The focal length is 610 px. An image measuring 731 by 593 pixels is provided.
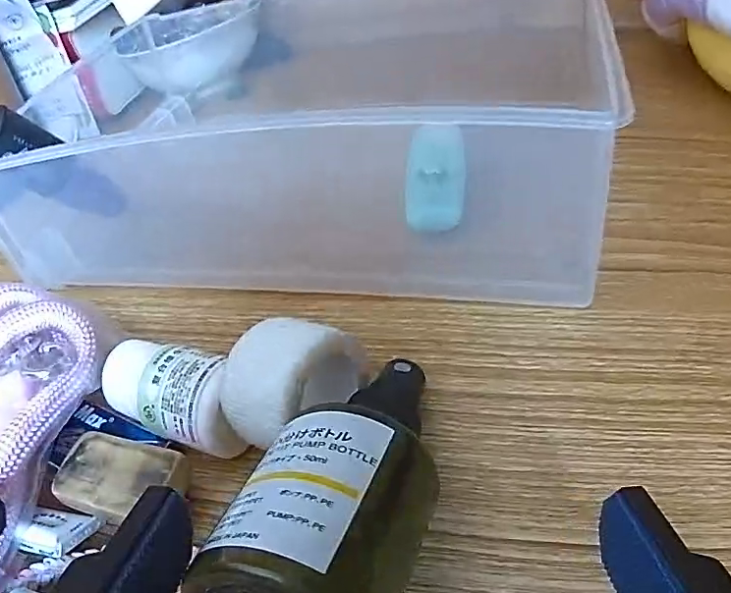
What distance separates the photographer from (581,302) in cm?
19.2

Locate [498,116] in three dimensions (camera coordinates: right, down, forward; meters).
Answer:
(0.034, -0.047, 0.149)

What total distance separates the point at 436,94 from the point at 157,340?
0.643 feet

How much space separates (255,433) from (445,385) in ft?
0.200

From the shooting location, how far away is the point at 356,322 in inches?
8.29

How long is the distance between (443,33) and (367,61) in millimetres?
45

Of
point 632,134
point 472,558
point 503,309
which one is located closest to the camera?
point 472,558

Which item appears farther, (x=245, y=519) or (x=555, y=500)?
(x=555, y=500)

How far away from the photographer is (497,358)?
0.186 meters

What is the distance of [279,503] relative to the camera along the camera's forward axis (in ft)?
0.347

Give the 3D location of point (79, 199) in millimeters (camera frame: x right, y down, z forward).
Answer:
(-110, -38, 214)

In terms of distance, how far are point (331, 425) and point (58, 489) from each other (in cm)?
9.7

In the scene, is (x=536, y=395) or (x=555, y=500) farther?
(x=536, y=395)

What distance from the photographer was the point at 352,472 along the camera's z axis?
0.112 metres

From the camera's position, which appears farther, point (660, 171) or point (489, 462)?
point (660, 171)

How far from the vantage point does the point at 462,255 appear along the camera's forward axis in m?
0.191

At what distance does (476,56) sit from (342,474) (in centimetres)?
24.7

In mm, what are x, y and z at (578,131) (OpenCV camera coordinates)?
(54, -43, 146)

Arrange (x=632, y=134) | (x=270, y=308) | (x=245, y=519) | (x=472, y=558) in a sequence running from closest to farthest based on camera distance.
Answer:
(x=245, y=519), (x=472, y=558), (x=270, y=308), (x=632, y=134)

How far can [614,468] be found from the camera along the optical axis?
0.489 feet

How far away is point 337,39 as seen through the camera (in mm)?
304

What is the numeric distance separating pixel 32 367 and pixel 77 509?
0.048 meters

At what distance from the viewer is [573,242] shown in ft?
0.573
